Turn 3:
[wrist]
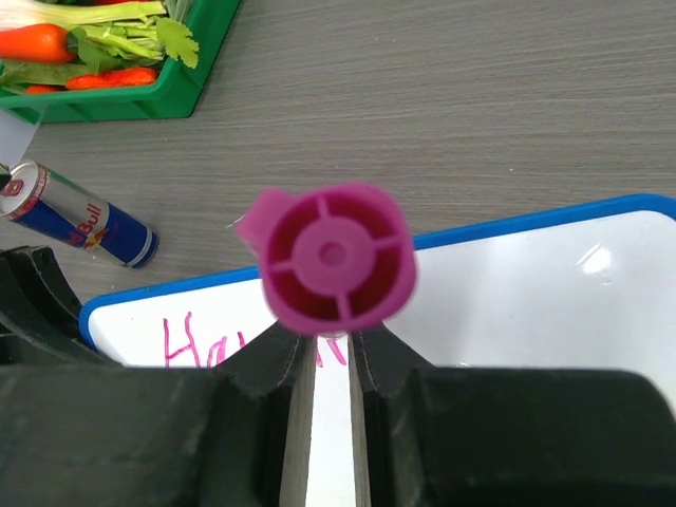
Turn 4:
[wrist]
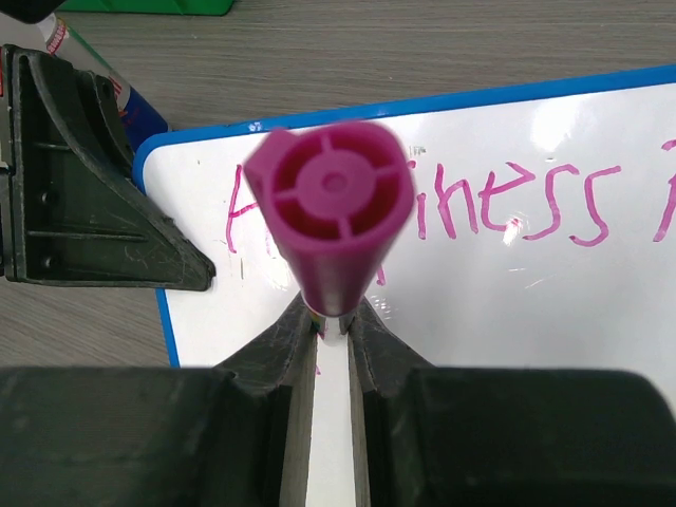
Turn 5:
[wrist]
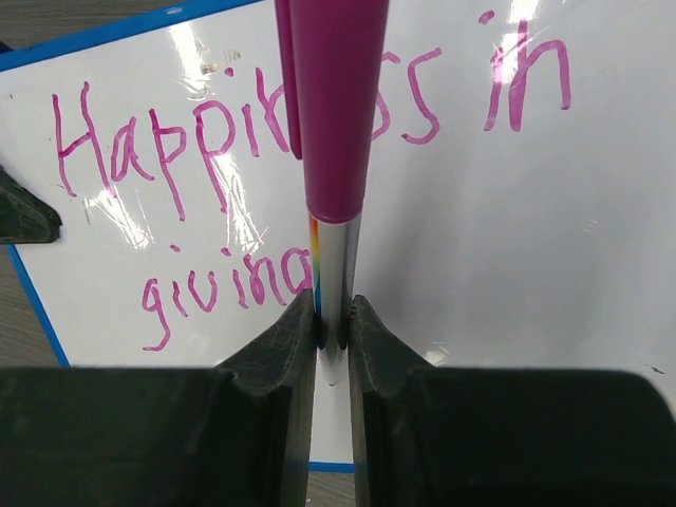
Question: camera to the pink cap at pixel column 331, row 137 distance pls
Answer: 2.4 inches

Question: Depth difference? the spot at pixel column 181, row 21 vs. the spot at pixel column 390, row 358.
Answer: 2.2 inches

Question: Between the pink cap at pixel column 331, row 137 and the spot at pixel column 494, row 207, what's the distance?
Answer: 3.8 inches

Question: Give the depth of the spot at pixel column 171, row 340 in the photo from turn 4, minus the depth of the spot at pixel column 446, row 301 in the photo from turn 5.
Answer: 2.6 inches

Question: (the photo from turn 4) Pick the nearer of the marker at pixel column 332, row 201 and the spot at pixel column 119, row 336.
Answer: The marker at pixel column 332, row 201

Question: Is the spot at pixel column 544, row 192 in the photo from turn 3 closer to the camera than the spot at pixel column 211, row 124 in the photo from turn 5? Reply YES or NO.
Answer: NO

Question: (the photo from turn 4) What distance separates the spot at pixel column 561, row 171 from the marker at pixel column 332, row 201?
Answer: 5.1 inches

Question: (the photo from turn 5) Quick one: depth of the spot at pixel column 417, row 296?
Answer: 6.3 inches

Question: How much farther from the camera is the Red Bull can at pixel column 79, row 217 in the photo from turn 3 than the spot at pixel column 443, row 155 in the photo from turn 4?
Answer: 7.6 inches

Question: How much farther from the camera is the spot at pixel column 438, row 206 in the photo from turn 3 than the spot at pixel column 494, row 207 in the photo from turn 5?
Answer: 7.7 inches

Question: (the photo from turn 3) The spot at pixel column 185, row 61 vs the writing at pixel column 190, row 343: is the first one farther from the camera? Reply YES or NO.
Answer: YES

